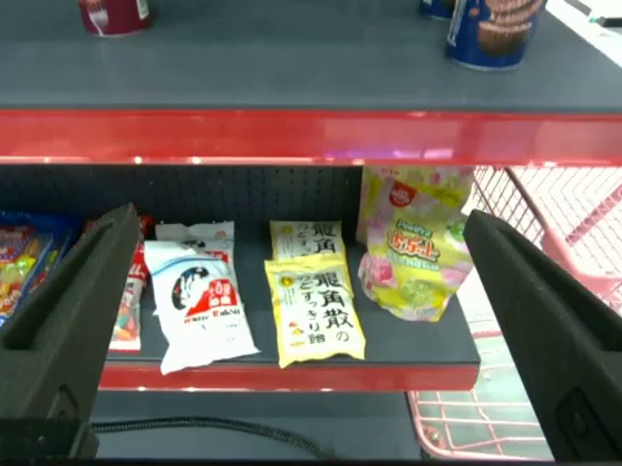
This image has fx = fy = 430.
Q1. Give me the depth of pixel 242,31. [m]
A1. 0.408 meters.

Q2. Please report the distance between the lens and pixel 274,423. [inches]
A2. 34.1 inches.

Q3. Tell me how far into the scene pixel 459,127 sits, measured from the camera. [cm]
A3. 31.8 centimeters.

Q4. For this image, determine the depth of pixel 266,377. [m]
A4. 0.572 meters.

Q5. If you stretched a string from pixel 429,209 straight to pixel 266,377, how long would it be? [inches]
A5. 12.4 inches.

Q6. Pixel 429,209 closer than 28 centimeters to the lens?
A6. Nope.

